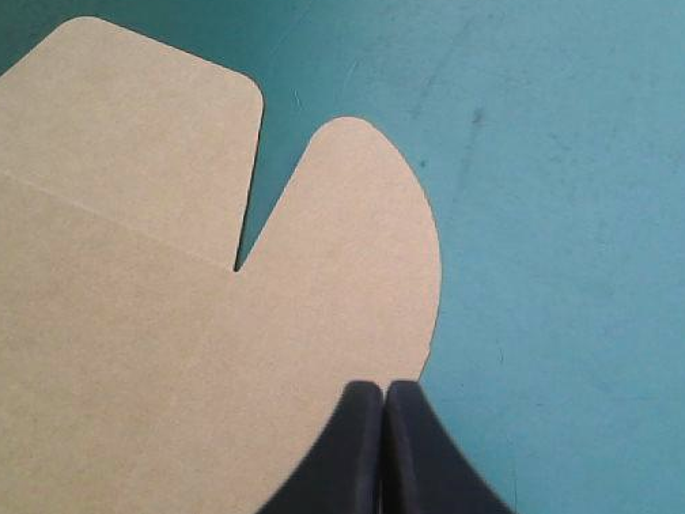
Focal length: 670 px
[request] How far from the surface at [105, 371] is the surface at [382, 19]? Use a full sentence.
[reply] The distance from the surface at [382, 19] to the surface at [105, 371] is 224 mm.
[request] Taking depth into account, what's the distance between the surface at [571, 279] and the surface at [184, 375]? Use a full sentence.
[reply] The distance of the surface at [571, 279] from the surface at [184, 375] is about 184 mm.
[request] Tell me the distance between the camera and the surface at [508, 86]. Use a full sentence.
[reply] By my estimate, the surface at [508, 86] is 338 mm from the camera.
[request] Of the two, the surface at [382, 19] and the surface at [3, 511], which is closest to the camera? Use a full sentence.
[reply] For the surface at [382, 19] versus the surface at [3, 511], closer to the camera is the surface at [3, 511].
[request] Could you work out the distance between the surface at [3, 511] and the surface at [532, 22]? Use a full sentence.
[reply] As the crow flies, the surface at [3, 511] to the surface at [532, 22] is 342 mm.
